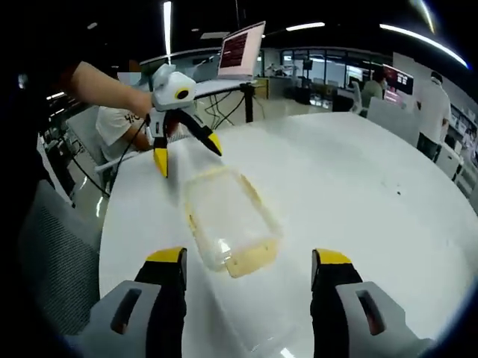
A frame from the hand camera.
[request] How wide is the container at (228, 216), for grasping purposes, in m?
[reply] Approx. 0.115m.
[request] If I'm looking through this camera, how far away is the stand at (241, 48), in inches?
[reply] Approx. 18.1in.
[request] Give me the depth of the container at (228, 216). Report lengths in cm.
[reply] Approx. 22.8cm.
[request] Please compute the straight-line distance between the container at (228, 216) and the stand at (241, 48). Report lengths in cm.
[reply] Approx. 61.7cm.
